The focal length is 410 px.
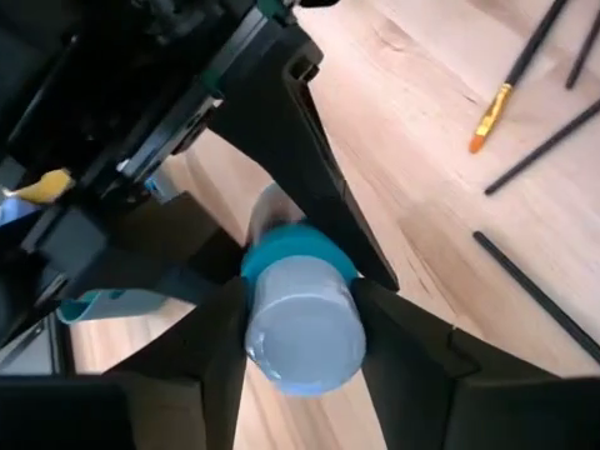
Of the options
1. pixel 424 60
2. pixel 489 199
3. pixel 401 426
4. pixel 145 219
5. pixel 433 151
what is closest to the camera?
pixel 401 426

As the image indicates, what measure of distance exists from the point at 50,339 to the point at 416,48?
494 millimetres

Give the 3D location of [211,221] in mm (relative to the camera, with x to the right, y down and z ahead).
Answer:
(-34, -1, 151)

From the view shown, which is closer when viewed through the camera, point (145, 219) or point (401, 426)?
point (401, 426)

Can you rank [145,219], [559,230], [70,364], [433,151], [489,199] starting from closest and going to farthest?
[145,219] < [559,230] < [489,199] < [433,151] < [70,364]

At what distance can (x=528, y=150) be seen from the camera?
10.03 inches

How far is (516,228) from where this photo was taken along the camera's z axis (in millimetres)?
246

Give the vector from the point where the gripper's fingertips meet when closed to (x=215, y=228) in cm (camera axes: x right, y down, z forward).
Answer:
(-3.2, -1.9, 4.0)

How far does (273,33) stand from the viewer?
0.096m

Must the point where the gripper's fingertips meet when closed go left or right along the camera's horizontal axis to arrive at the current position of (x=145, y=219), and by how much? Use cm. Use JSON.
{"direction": "left", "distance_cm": 5.0}

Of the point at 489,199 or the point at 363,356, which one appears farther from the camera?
the point at 489,199

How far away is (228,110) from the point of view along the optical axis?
10.2 cm

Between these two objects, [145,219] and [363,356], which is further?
[145,219]

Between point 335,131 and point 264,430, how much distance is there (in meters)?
0.238

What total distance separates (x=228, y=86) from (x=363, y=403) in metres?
0.228

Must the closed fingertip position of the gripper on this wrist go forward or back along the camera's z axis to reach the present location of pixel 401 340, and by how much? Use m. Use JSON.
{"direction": "back", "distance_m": 0.034}

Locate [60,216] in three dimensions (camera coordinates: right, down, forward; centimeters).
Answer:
(-7.1, -0.2, 11.3)

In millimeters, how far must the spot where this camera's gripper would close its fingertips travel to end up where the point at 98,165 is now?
72

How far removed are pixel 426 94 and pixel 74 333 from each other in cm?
45.6

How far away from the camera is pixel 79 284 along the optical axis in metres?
0.114

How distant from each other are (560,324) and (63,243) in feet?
0.774

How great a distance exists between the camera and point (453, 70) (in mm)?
295

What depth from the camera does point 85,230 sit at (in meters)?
0.110

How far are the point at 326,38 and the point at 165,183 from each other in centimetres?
20.9

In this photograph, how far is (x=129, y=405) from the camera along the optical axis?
0.117ft

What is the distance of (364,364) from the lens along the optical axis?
0.310ft

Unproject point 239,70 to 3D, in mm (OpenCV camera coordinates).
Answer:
(-15, -39, 100)
